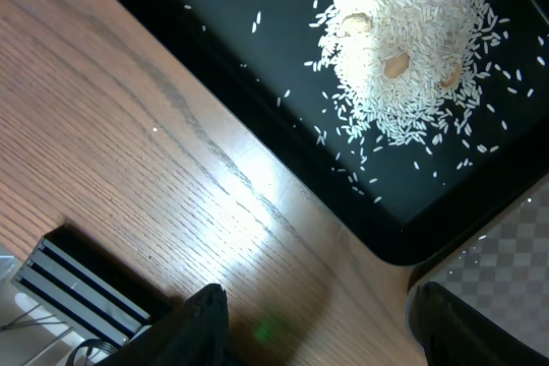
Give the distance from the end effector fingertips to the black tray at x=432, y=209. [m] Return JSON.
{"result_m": 0.171}
